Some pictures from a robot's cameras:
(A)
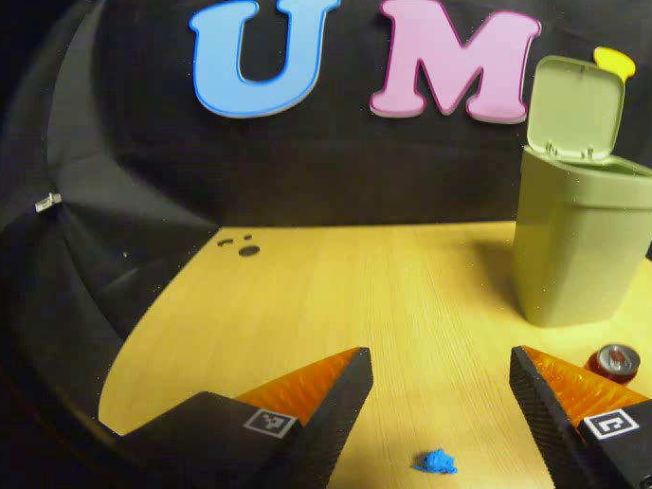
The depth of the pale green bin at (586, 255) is 11.4 in.
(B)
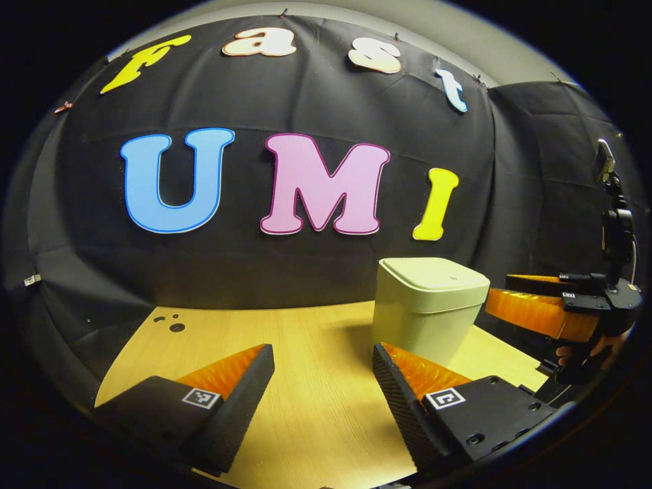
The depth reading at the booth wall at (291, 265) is 24.8 in.
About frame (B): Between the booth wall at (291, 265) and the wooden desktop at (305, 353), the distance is 11.3 in.
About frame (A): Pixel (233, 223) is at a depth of 32.4 in.
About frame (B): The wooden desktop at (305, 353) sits 19.4 in from the camera.
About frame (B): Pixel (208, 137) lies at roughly 16.2 in from the camera.
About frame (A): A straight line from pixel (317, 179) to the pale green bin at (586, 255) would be 22.4 in long.
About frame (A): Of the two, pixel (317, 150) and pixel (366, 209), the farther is pixel (366, 209).
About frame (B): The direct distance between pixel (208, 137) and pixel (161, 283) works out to 20.2 in.
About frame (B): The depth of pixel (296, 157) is 19.6 in.
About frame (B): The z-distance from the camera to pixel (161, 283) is 21.0 in.
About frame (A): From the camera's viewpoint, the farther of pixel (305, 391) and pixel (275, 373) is pixel (275, 373).
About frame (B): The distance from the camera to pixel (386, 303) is 16.8 in.
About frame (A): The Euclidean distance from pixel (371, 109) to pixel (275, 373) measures 21.6 in.
